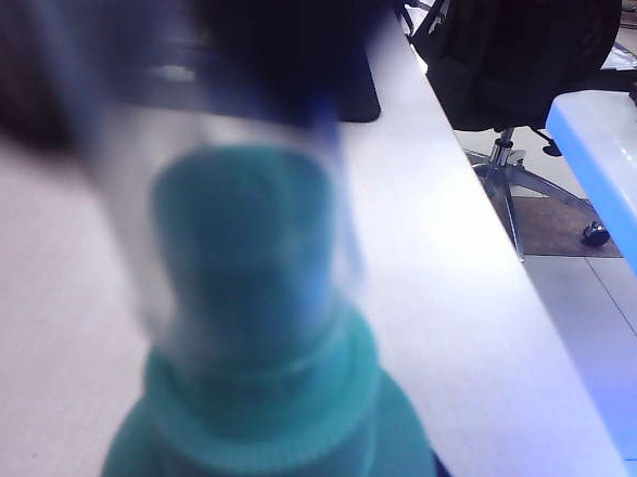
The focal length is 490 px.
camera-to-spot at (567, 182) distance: 151.6 cm
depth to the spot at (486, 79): 105.9 cm
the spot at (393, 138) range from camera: 28.8 cm
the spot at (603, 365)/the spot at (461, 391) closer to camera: The spot at (461, 391)
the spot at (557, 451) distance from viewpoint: 14.4 cm
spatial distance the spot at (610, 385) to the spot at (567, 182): 69.5 cm
